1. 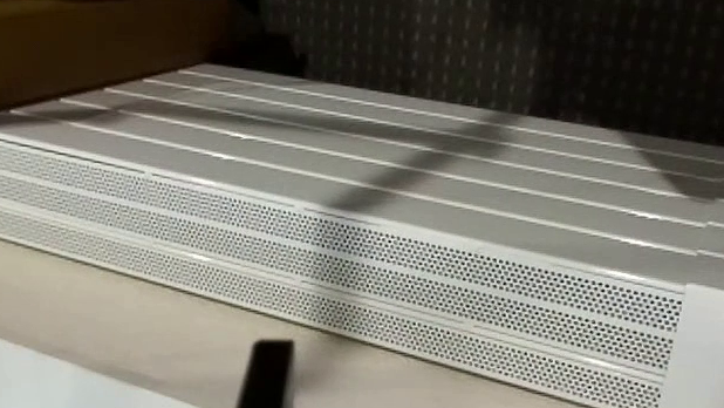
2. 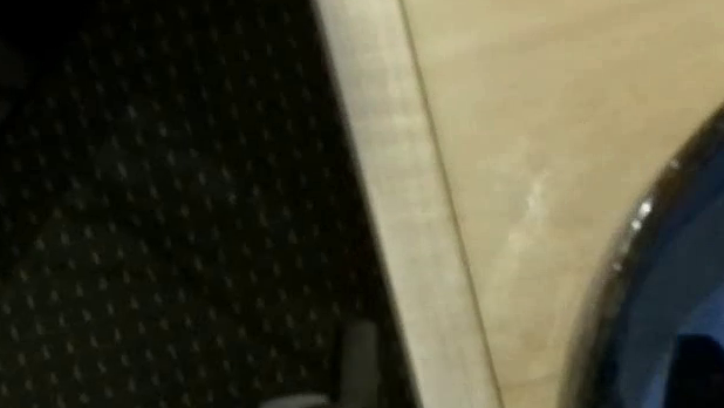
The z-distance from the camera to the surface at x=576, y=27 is 20.6 centimeters.
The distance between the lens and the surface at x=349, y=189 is 92.0 centimeters.
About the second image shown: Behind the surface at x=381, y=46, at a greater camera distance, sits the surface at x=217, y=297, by 70.4 centimeters.
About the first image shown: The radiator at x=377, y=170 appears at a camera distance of 80.8 centimeters.
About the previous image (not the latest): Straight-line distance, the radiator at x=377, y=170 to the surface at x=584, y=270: 25.1 centimeters.
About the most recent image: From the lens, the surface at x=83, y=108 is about 89.7 centimeters away.
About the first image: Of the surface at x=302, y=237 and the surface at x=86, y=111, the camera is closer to the surface at x=302, y=237.
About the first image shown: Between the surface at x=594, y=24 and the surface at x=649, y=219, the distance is 53.4 centimeters.
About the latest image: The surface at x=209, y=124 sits 90.9 centimeters from the camera.
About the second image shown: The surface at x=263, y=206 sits 91.1 centimeters from the camera.
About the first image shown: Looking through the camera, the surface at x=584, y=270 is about 62.1 centimeters away.
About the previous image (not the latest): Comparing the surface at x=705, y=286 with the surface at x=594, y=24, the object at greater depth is the surface at x=594, y=24.
